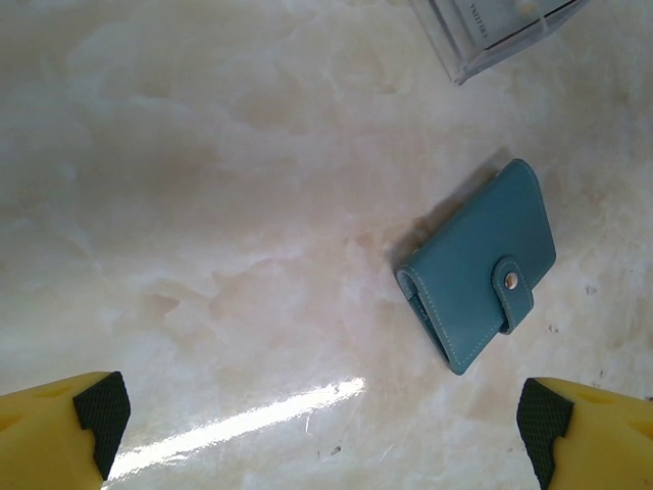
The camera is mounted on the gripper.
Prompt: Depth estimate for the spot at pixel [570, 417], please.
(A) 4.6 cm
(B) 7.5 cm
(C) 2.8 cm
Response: (B) 7.5 cm

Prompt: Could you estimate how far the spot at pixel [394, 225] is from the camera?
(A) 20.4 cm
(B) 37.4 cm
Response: (A) 20.4 cm

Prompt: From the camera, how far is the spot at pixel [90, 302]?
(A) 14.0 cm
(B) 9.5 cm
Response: (A) 14.0 cm

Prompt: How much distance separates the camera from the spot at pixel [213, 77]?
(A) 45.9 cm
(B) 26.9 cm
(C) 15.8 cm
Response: (C) 15.8 cm

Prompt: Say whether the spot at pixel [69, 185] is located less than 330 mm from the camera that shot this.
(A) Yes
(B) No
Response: (A) Yes

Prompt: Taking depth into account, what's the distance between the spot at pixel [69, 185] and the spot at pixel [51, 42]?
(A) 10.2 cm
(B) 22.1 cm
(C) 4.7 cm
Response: (C) 4.7 cm

